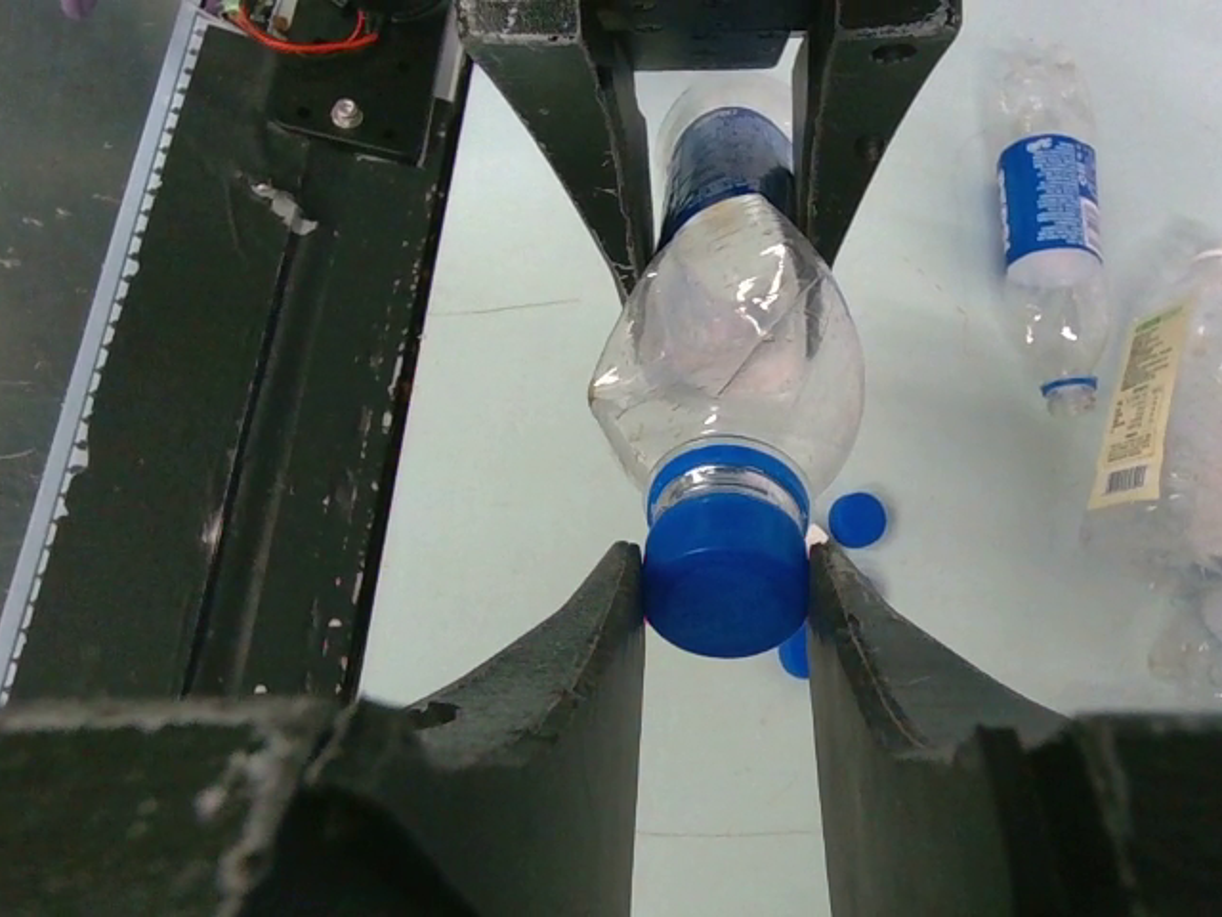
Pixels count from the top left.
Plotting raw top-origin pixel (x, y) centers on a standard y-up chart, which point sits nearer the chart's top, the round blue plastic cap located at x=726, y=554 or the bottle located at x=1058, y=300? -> the round blue plastic cap
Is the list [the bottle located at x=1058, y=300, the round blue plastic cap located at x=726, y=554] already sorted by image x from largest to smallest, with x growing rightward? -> yes
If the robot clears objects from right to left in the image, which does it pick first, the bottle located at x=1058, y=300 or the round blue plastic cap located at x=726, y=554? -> the bottle
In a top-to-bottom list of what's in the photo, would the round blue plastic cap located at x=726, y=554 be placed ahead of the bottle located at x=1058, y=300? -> no
